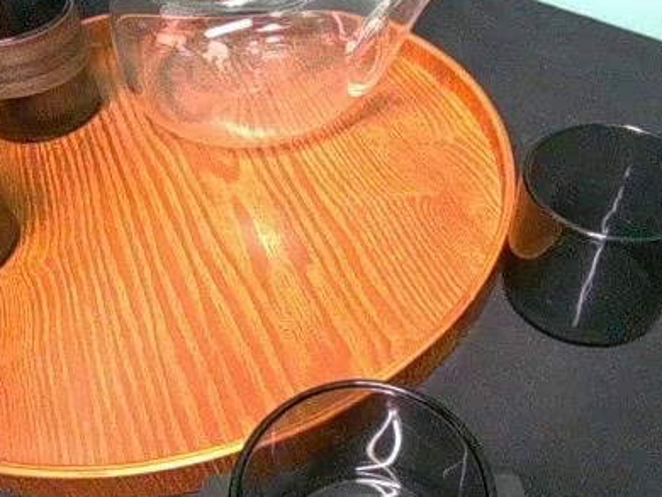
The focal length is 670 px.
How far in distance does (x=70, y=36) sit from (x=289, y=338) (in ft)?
0.678

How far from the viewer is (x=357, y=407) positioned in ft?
0.607

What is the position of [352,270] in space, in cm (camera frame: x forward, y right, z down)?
(28.6, 0.9, 1.0)

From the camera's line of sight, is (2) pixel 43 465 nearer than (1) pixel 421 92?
Yes

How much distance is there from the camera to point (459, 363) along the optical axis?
0.833 ft

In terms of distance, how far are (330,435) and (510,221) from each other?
0.134 m

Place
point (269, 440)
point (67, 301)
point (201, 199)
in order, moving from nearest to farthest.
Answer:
point (269, 440) < point (67, 301) < point (201, 199)

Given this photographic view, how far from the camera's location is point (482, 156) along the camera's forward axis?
33.6 cm

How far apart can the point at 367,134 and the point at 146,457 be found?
20.1 centimetres

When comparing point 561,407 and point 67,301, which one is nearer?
point 561,407

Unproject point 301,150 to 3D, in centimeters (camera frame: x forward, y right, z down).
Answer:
(35.0, -1.5, -5.0)

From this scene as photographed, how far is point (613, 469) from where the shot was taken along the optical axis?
21.7cm

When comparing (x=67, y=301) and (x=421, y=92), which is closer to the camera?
(x=67, y=301)

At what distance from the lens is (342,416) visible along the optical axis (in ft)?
0.609

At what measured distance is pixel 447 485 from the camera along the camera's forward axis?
18.0 centimetres

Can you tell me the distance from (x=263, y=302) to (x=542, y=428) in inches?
4.70

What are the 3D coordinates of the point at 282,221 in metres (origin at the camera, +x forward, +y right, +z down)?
(0.312, -0.022, -0.012)

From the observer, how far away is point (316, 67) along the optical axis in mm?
321

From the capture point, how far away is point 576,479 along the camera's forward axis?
8.50 inches

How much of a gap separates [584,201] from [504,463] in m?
0.121

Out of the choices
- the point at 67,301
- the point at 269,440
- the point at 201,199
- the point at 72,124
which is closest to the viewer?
the point at 269,440

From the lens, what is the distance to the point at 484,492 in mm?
166

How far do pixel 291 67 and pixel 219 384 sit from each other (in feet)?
0.506
